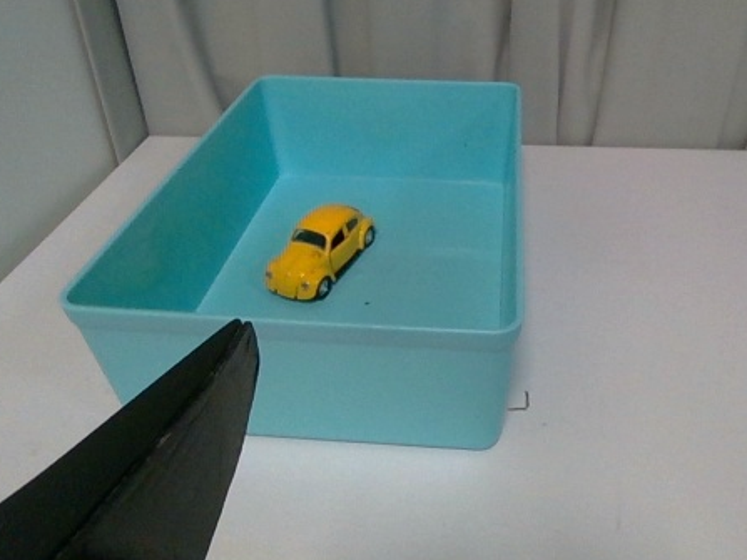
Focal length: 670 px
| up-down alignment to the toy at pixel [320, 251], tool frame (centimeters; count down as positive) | 20.9 |
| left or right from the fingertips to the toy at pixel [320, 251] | left |
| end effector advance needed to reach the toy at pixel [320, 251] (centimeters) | 31.1 |
